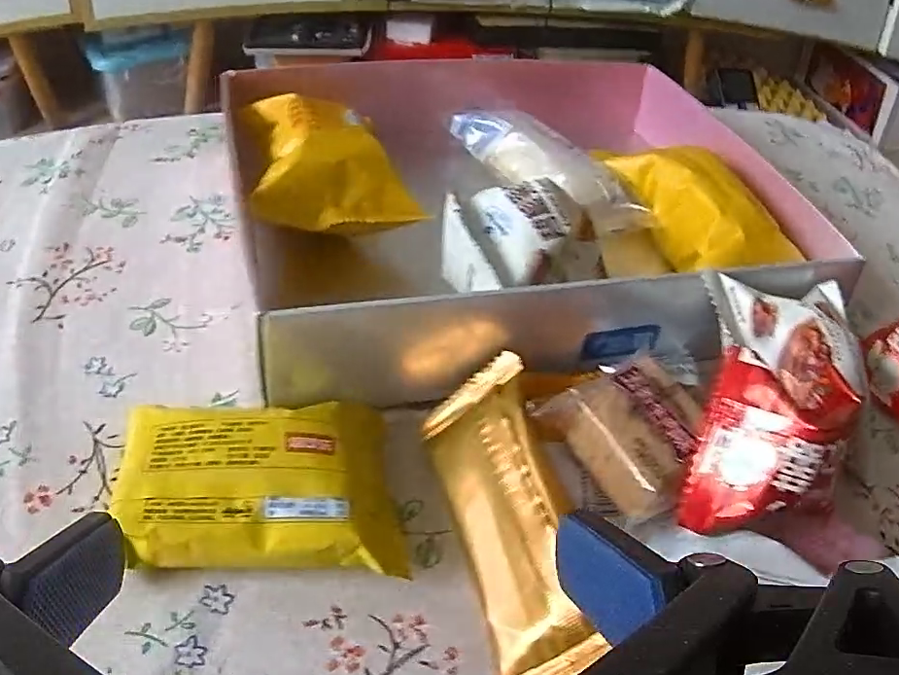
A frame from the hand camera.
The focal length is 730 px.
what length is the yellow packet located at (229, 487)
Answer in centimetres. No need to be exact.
8 cm end to end.
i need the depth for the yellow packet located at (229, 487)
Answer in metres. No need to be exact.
About 0.20 m.
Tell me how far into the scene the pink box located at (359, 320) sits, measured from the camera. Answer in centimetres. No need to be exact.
22 cm or so.
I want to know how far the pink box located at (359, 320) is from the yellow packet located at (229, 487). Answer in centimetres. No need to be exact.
~6 cm
